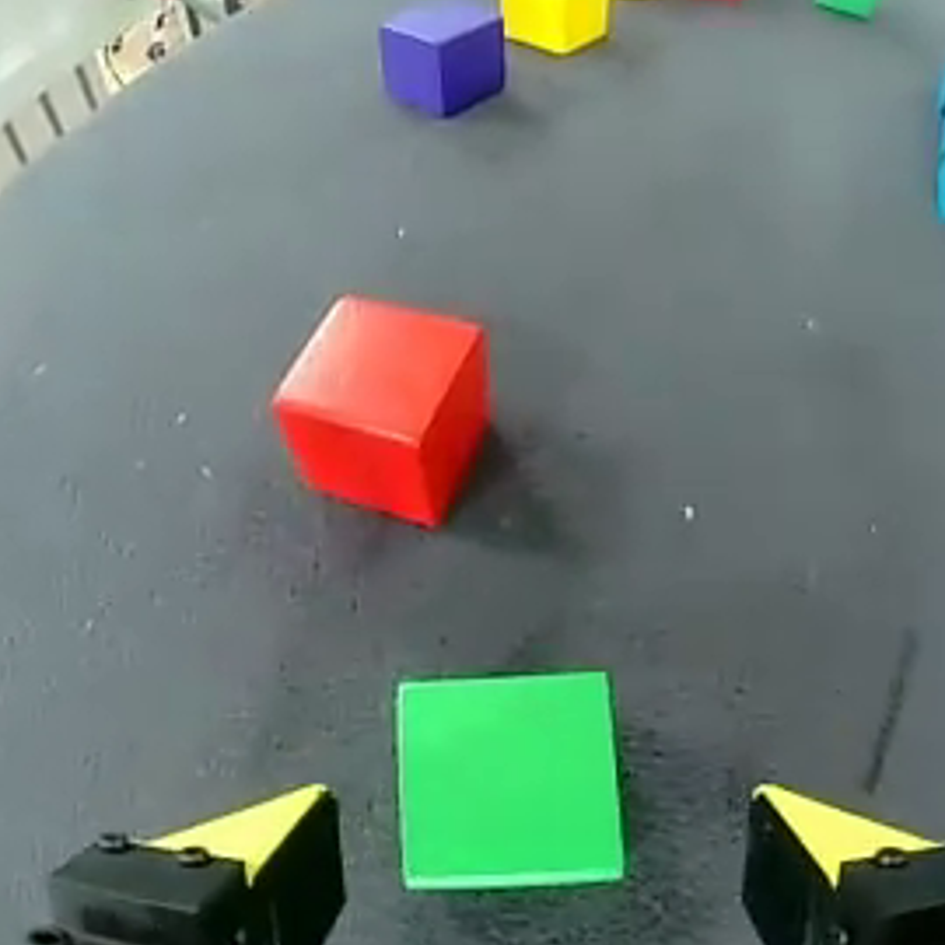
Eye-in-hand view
### With the red cube at pixel (386, 400) as the fixed target, is the purple cube at pixel (442, 50) moved down or up in the image?
down

### Is the green cube at pixel (502, 754) small enough across to fit between gripper fingers set to 1.6 inches? Write 1 for yes and 0 for no.
1

### Is the purple cube at pixel (442, 50) supposed to come closer to the camera or go farther from the camera to get to the green cube at pixel (502, 754)?
closer

### The green cube at pixel (502, 754) doesn't move. Which direction in the frame, up or down, does the purple cube at pixel (442, 50) have to travel to reach it?
down

